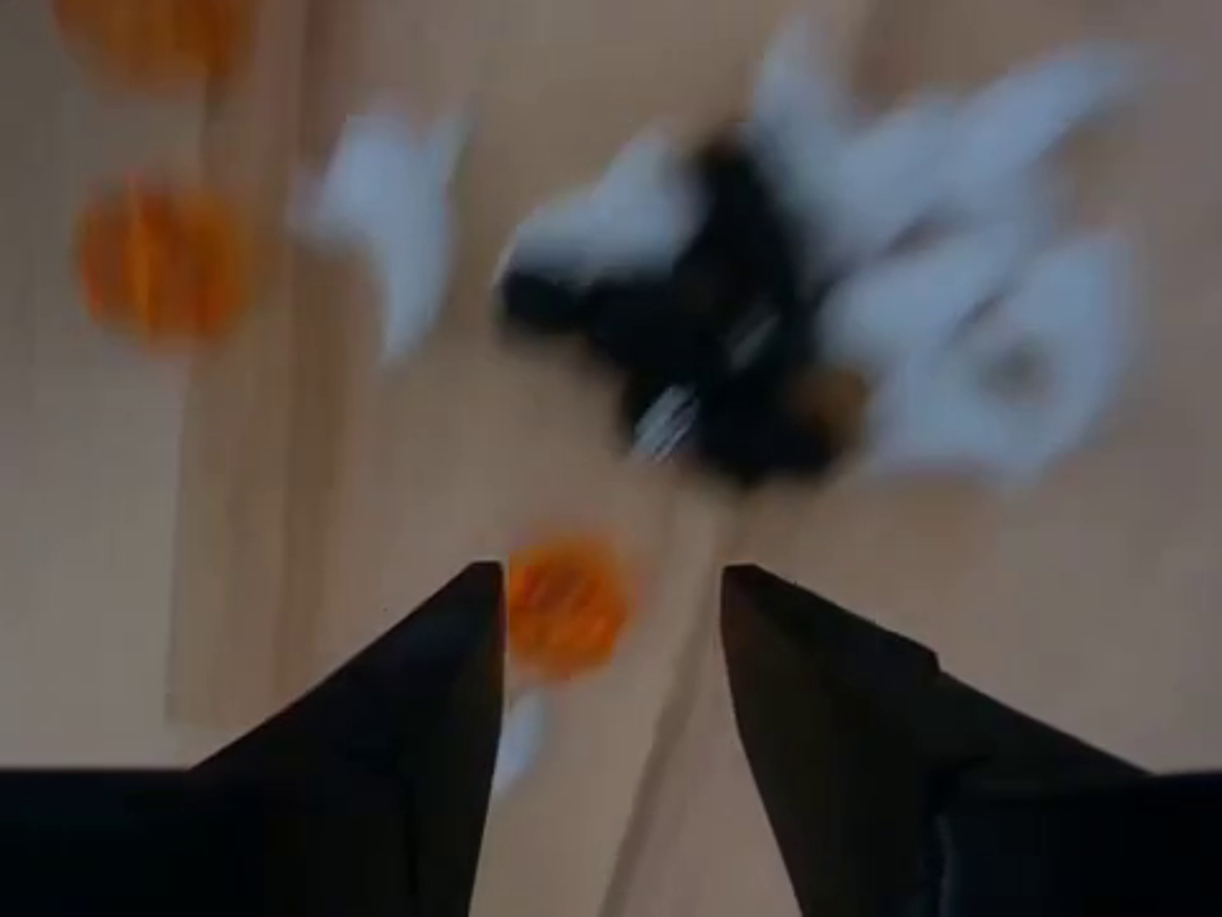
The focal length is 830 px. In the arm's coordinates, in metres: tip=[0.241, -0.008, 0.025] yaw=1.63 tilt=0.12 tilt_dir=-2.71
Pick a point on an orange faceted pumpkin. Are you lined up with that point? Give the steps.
Orange faceted pumpkin: at (563, 584)
Spot straight below the gripper: (624, 537)
Offset right in the picture ≈ -0.009 m
Offset up in the picture ≈ -0.007 m
Picture right, in the arm's axes = (cos(yaw), sin(yaw)) = (cos(1.63), sin(1.63)) = (-0.059, 0.998)
Picture up, in the arm's axes = (-sin(yaw), cos(yaw)) = (-0.998, -0.059)
Move = offset right · picture right + offset up · picture up = -0.009 · (-0.059, 0.998) + (-0.007) · (-0.998, -0.059) = (0.008, -0.009) m
Goal = tip + move = (0.241, -0.008) + (0.008, -0.009) = (0.249, -0.017) m
Distance to move = √(0.008² + (-0.009)²) = 0.012 m
Lined up (within 0.02 m)? 0.012 < 0.02, so yes
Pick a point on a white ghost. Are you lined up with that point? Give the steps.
White ghost: at (378, 207)
Spot straight below the gripper: (624, 537)
Offset right in the picture ≈ -0.036 m
Offset up in the picture ≈ 0.053 m
Picture right, in the arm's axes = (cos(yaw), sin(yaw)) = (cos(1.63), sin(1.63)) = (-0.059, 0.998)
Picture up, in the arm's axes = (-sin(yaw), cos(yaw)) = (-0.998, -0.059)
Move = offset right · picture right + offset up · picture up = -0.036 · (-0.059, 0.998) + 0.053 · (-0.998, -0.059) = (-0.051, -0.039) m
Goal = tip + move = (0.241, -0.008) + (-0.051, -0.039) = (0.190, -0.047) m
Distance to move = √((-0.051)² + (-0.039)²) = 0.064 m
Lined up (within 0.02 m)? 0.064 ≥ 0.02, so no
